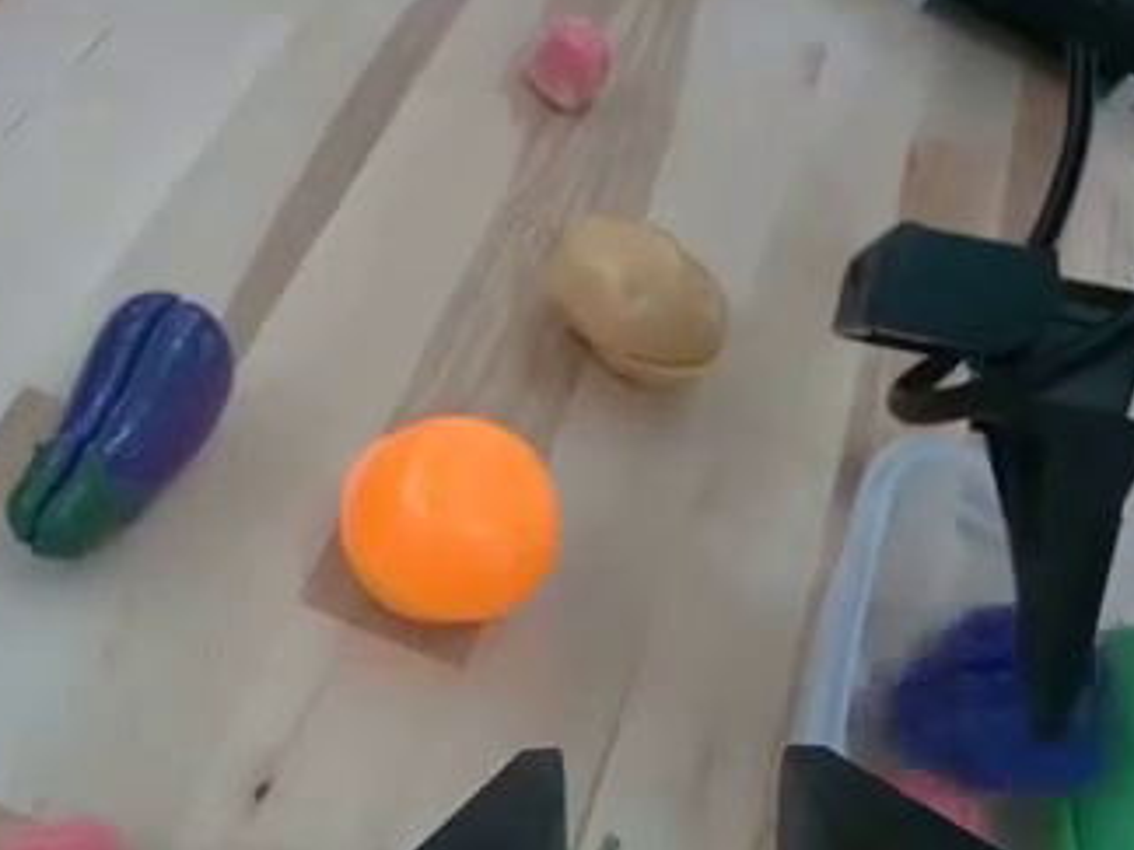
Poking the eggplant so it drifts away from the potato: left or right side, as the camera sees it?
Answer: right
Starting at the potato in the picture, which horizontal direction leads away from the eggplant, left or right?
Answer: right
